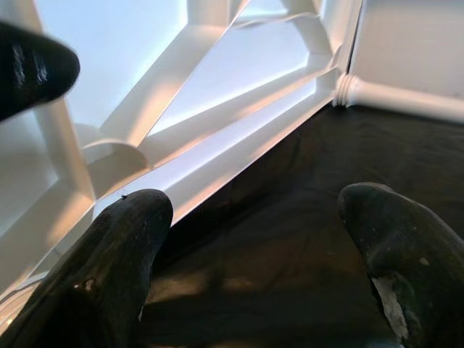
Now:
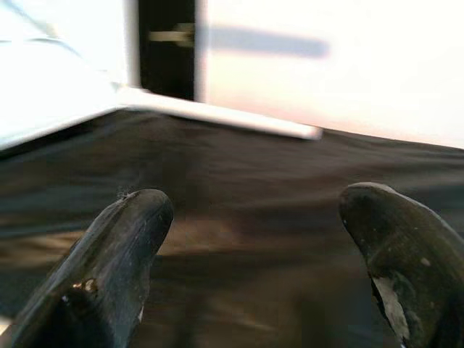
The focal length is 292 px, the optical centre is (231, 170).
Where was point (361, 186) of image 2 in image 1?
on the gripper
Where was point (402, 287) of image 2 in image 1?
on the gripper
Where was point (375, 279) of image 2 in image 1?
on the gripper
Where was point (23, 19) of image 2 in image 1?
out of view
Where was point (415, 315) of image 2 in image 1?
on the gripper
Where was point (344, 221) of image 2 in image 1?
on the gripper
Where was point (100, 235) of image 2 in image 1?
on the gripper
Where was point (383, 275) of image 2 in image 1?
on the gripper
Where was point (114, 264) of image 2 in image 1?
on the gripper
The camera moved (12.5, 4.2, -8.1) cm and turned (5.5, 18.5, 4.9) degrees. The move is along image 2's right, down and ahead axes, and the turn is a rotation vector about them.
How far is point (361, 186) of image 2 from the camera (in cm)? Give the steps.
Same point in image 1: it moves with the camera, so can't triangulate
Estimated depth ≈ 9.2 cm
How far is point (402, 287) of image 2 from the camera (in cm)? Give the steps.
Same point in image 1: it moves with the camera, so can't triangulate
Estimated depth ≈ 6.9 cm
